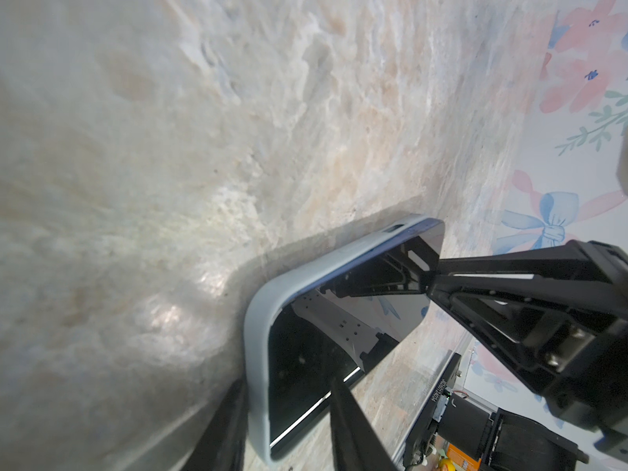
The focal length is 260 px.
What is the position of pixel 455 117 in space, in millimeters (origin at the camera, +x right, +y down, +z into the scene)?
(100, -78, 201)

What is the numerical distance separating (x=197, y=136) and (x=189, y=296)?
1.56 inches

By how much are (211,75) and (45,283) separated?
55 mm

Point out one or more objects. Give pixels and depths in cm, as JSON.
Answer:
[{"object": "pale blue-grey phone case", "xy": [256, 326], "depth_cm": 8.2}]

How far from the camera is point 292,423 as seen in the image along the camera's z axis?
10.1 centimetres

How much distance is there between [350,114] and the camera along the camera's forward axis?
0.107 metres

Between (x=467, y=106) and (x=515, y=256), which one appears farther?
(x=467, y=106)

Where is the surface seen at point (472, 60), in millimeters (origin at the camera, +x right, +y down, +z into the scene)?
(110, -114, 199)

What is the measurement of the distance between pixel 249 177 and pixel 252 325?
4.4 centimetres

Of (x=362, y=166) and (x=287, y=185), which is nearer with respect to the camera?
(x=287, y=185)

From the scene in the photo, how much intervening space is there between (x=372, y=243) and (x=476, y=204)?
25.7cm

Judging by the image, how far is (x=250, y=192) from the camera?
0.078m

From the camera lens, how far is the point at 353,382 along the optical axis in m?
0.134

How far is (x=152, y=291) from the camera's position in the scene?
0.062 metres

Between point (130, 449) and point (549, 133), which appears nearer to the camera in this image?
point (130, 449)

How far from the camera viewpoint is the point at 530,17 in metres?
0.297

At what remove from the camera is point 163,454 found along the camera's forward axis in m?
0.074

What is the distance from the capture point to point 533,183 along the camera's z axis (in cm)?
53.4
